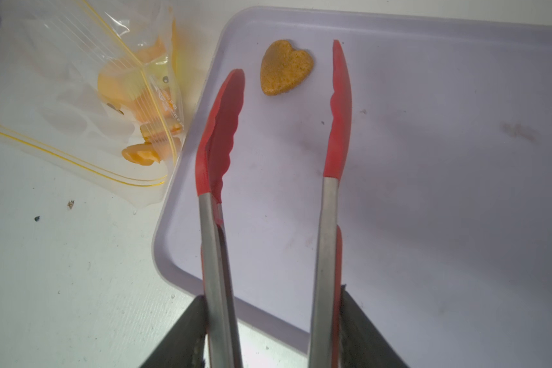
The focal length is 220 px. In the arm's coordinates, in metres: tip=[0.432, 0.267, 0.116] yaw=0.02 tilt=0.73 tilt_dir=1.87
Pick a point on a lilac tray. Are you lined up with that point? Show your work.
Lilac tray: pixel (435, 147)
Going straight down, the gripper lands at: (284, 270)
Error right in the image ≈ 0.125 m
Error up in the image ≈ 0.096 m
Image right, in the arm's axes = (cos(yaw), sin(yaw)) = (cos(0.02), sin(0.02)) = (1.000, 0.020)
Image up, in the arm's axes = (-sin(yaw), cos(yaw)) = (-0.020, 1.000)
Move = error right * image right + error up * image up = 0.125 * (1.000, 0.020) + 0.096 * (-0.020, 1.000) = (0.123, 0.099) m
Target = tip + move = (0.432, 0.267) + (0.123, 0.099) = (0.555, 0.366) m
Distance to move = sqrt(0.123^2 + 0.099^2) = 0.158 m
Lined up (within 0.02 m)? 0.158 >= 0.02, so no
